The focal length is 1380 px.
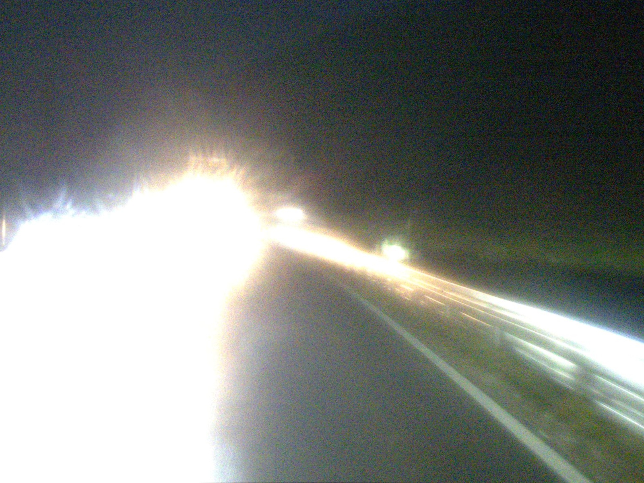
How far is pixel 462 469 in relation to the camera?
8.60 metres

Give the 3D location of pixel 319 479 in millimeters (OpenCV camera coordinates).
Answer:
(-14, 1414, 8268)

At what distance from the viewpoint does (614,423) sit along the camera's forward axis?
992cm

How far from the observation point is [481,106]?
56.9m

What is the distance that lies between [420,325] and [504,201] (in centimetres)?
2170

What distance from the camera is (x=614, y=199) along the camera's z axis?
2826 centimetres

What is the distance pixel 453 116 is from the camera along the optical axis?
66341 mm

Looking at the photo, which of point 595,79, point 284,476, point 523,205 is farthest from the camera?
point 523,205

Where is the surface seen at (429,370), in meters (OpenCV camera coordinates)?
(1.10, 1.31, 14.10)

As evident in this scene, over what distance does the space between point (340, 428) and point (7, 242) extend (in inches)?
1093

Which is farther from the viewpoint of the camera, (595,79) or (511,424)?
(595,79)

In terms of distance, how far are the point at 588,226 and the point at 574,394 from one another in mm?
15303

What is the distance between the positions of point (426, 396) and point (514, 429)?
167cm

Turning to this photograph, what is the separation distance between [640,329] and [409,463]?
25.0 ft

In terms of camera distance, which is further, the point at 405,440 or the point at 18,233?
the point at 18,233

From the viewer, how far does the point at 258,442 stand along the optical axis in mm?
9570

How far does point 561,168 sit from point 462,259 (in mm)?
3821

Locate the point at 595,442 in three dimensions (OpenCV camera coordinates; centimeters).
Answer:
(182, 133, 918)

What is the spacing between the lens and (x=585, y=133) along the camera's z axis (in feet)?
87.7

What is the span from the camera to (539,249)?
27480 mm

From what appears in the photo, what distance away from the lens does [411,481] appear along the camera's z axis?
27.2 ft

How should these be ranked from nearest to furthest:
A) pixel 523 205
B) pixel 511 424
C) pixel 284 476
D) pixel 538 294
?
pixel 284 476, pixel 511 424, pixel 538 294, pixel 523 205

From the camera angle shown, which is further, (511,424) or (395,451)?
(511,424)
